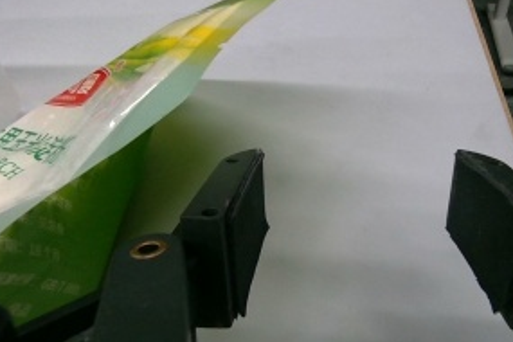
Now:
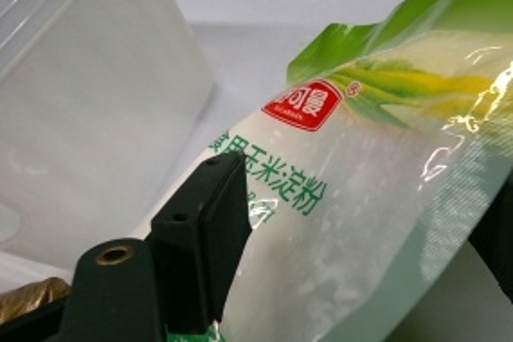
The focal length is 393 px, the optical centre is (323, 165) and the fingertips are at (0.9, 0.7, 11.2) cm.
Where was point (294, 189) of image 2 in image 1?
[50, 151]
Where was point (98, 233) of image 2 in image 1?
out of view
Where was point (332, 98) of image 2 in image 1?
[102, 76]
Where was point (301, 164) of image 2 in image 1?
[64, 131]
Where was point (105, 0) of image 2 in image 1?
out of view
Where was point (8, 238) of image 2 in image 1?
out of view
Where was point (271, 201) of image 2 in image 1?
[25, 163]
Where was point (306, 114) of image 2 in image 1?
[80, 94]
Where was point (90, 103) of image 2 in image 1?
out of view
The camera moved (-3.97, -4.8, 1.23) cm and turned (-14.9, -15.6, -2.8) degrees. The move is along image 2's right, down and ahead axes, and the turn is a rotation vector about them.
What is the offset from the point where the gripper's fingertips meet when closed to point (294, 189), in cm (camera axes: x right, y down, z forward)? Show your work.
In image 1: (50, 151)
Lens distortion: small
Corrected for the turn = (50, 151) rotated by (14.9, 15.6, 2.8) degrees = (182, 44)
Disparity in y = 44 − 189 = -145 px
Pixels from centre = 44 − 165 = -121 px
Depth = (focal length × move down − pixels from centre × move ahead) / disparity = (393 × (-4.8) − (-121) × 1.23) / (-145) = (-1886.4 − (-148.83)) / (-145) = -1737.57 / (-145) = 12.0 cm
Right of the camera = (x − centre x) × depth / focal length = (294 − 323) × 12.0 / 393 = -0.9 cm
Down from the camera = (y − centre y) × depth / focal length = (189 − 165) × 12.0 / 393 = 0.7 cm
Offset = (right, down, depth) − fingertips = (-0.9, 0.7, 12.0) − (0.9, 0.7, 11.2) = (-1.8, 0.0, 0.8) cm
Would the fingertips close on that exact spot? maybe
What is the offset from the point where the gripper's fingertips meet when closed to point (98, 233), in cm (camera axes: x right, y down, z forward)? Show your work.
In image 1: out of view, so can't triangulate
Depth by eye ≈ 16.6 cm
Right of the camera = (x − centre x) × depth / focal length = (98 − 323) × 16.6 / 393 = -9.5 cm
Down from the camera = (y − centre y) × depth / focal length = (233 − 165) × 16.6 / 393 = 2.9 cm
Offset = (right, down, depth) − fingertips = (-9.5, 2.9, 16.6) − (0.9, 0.7, 11.2) = (-10.4, 2.2, 5.4) cm
Would the fingertips close on that exact spot? no
